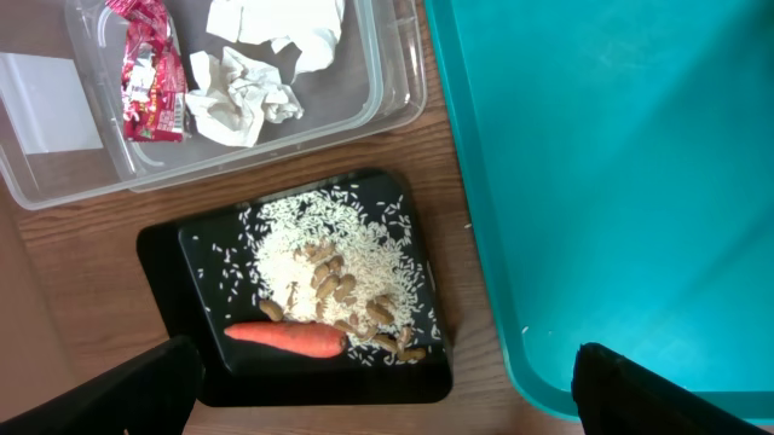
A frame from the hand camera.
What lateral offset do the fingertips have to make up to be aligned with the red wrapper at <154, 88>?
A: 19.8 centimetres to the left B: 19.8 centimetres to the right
A
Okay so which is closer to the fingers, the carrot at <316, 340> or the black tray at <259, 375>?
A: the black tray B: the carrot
B
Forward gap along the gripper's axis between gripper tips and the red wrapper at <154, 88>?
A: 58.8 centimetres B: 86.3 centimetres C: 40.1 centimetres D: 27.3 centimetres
D
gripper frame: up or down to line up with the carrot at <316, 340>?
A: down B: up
A
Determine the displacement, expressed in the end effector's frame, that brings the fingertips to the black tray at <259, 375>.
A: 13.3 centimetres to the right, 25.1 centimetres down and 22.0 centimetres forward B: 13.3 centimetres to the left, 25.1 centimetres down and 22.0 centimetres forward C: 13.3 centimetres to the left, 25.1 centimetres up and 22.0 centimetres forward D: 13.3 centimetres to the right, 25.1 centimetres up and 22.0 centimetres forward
B
